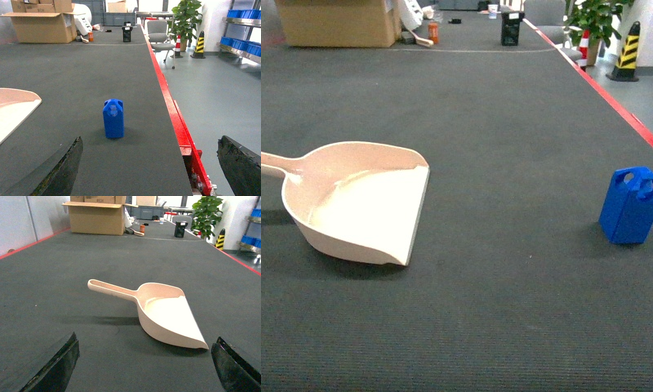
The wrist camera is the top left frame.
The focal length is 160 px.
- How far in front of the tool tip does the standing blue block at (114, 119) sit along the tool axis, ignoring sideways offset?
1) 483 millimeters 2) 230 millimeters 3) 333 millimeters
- 2
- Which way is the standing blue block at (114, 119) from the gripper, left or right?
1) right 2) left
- 2
